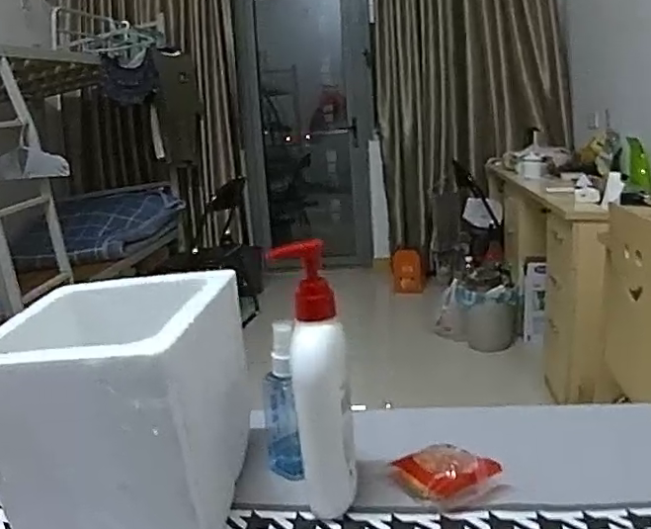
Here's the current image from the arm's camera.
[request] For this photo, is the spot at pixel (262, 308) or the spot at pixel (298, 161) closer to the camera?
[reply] the spot at pixel (262, 308)
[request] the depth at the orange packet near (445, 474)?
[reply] 1.4 ft
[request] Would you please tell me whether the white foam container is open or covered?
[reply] The white foam container is open at the top.
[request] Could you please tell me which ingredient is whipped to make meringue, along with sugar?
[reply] Egg whites.
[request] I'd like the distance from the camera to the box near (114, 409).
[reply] 1.1 ft
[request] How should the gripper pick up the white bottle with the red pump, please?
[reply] Grip it gently around the body and keep it upright, without pressing the pump.
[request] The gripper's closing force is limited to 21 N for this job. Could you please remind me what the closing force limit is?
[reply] The closing force limit is 21 N.
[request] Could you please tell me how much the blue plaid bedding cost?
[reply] Can't tell from the photo.
